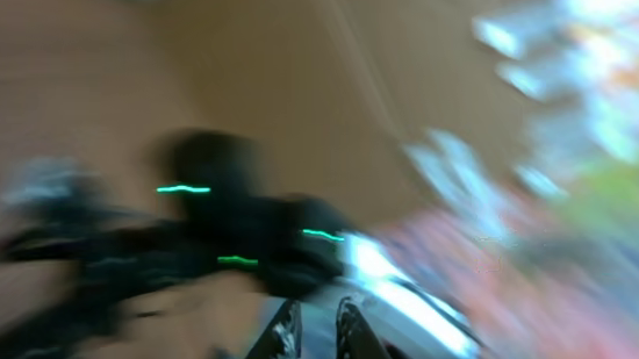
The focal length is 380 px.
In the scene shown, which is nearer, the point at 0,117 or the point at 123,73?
the point at 0,117

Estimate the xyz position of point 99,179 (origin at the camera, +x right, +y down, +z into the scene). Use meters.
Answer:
(-0.396, 0.000, 0.680)

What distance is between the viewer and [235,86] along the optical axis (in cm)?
95.5

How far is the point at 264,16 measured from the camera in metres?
0.883

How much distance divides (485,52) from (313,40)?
15.38 inches

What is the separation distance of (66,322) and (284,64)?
0.765m

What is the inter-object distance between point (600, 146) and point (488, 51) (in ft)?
1.152

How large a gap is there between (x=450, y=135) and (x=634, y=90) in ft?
1.316

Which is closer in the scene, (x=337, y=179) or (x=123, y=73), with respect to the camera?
(x=123, y=73)

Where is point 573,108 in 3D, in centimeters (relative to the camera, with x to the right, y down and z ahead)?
(58.5, -16.3, 85.7)

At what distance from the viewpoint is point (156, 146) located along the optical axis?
855 millimetres

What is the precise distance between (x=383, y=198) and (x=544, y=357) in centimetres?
58.3

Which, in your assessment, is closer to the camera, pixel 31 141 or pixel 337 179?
pixel 31 141

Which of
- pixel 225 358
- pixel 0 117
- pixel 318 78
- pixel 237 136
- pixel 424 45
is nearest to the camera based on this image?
pixel 0 117

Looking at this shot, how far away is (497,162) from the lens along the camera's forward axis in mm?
928

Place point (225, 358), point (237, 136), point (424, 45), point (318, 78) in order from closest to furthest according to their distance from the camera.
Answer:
point (225, 358) → point (424, 45) → point (318, 78) → point (237, 136)

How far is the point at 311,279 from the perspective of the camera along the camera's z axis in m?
0.297

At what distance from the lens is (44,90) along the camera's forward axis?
66.3 cm

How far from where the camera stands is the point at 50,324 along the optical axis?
0.249m

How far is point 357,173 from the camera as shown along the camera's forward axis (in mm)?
995

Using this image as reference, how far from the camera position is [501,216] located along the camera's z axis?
38.14 inches

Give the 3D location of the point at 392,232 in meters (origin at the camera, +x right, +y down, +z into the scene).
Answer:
(0.202, 0.149, 1.048)

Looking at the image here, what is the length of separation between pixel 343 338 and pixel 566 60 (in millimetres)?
968
